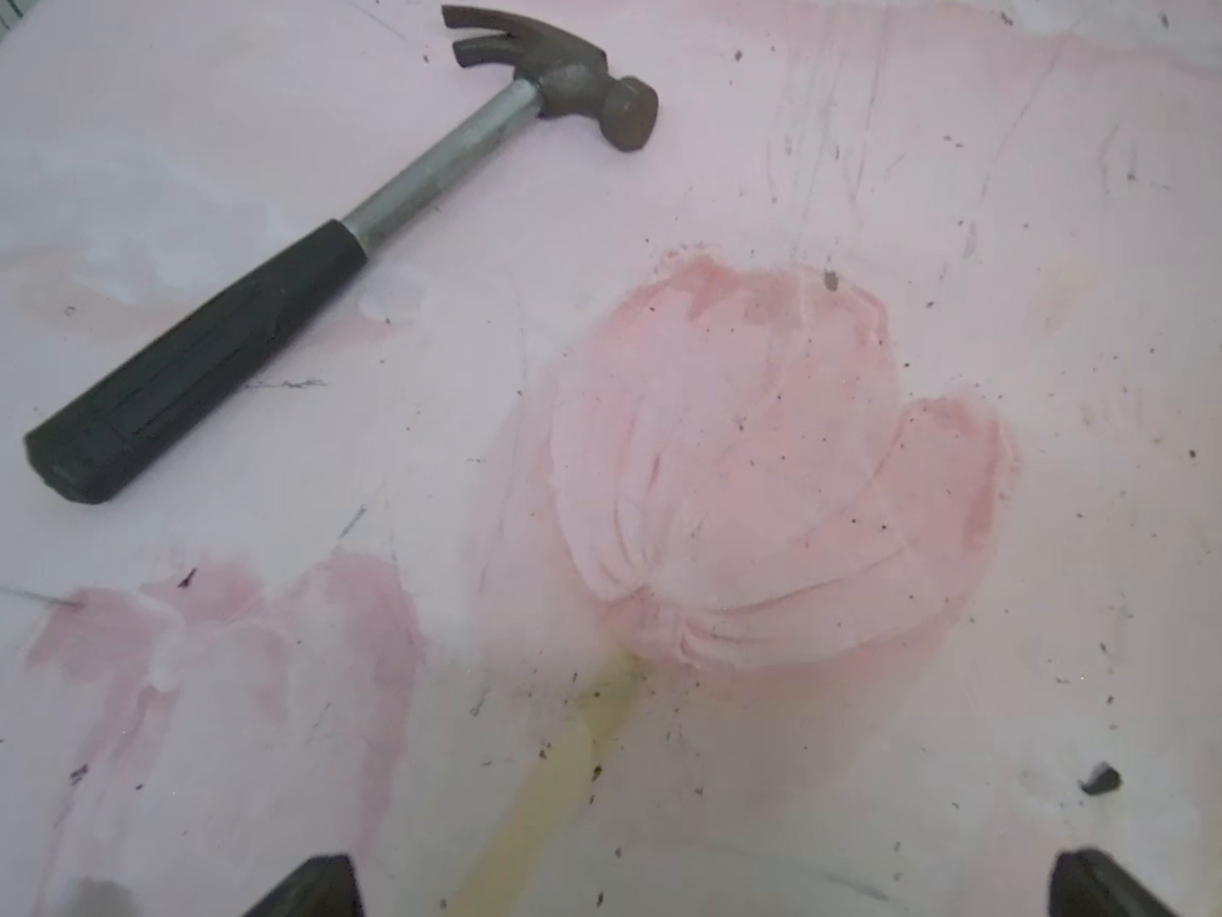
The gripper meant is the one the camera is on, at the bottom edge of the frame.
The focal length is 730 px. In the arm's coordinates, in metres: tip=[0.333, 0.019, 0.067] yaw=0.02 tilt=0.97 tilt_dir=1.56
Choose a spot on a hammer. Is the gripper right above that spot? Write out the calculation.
Hammer: pixel (307, 280)
Going straight down, the gripper lands at: (696, 904)
Offset right in the image ≈ -0.097 m
Offset up in the image ≈ 0.126 m
Image right, in the arm's axes = (cos(yaw), sin(yaw)) = (cos(0.02), sin(0.02)) = (1.000, 0.020)
Image up, in the arm's axes = (-sin(yaw), cos(yaw)) = (-0.020, 1.000)
Move = offset right · image right + offset up · image up = -0.097 · (1.000, 0.020) + 0.126 · (-0.020, 1.000) = (-0.100, 0.124) m
Goal = tip + move = (0.333, 0.019) + (-0.100, 0.124) = (0.233, 0.143) m
Distance to move = √((-0.100)² + 0.124²) = 0.159 m
Lined up (within 0.02 m)? 0.159 ≥ 0.02, so no
